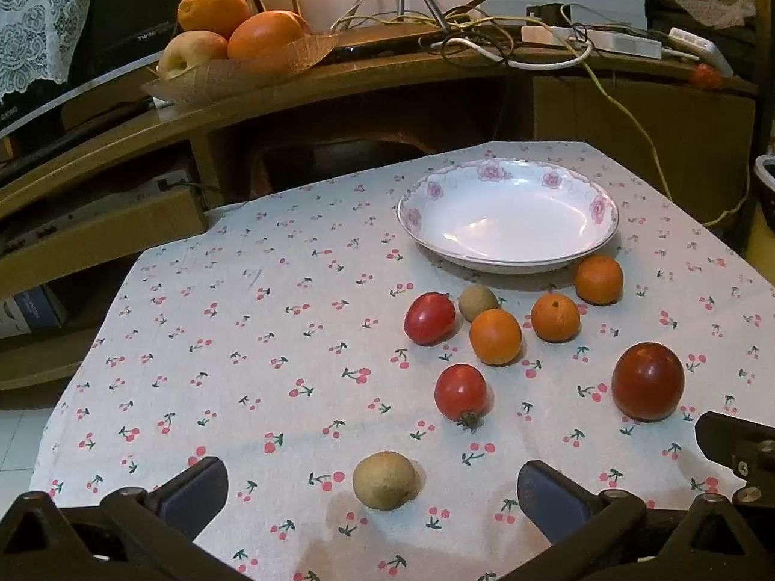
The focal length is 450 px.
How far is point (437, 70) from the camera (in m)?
0.420
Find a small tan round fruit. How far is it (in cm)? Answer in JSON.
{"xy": [386, 480], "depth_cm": 19.6}
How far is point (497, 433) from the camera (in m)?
0.229
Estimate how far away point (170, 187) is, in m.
0.465
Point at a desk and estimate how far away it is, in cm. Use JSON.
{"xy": [226, 350], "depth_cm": 31.1}
